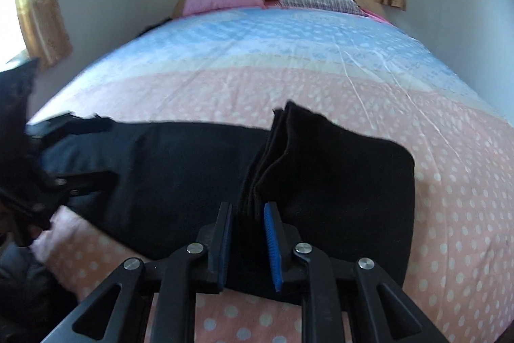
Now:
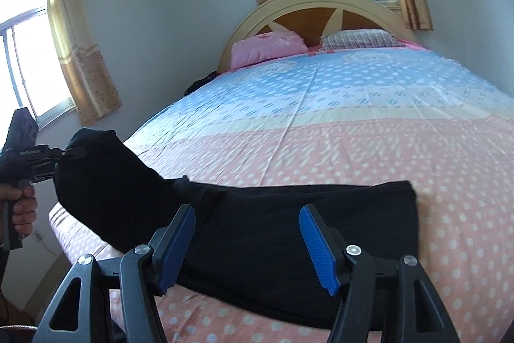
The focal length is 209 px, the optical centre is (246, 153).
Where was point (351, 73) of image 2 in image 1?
[292, 27]
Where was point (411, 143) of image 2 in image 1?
[314, 93]
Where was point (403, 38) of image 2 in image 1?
[368, 8]
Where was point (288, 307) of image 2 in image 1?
[127, 233]
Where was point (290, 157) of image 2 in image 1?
[184, 96]
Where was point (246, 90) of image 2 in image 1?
[184, 36]
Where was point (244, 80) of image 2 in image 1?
[187, 26]
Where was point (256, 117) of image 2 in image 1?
[176, 60]
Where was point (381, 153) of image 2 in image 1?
[273, 98]
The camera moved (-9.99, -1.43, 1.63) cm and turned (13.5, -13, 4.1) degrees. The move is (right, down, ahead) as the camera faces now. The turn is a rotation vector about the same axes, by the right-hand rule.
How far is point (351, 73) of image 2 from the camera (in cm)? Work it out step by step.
Match in image 1: (292, 27)
Lens distortion: too large to triangulate
Estimated depth: about 65.6 cm
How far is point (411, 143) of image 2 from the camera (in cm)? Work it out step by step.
Match in image 1: (314, 93)
Lens distortion: too large to triangulate
Estimated depth: about 25.2 cm
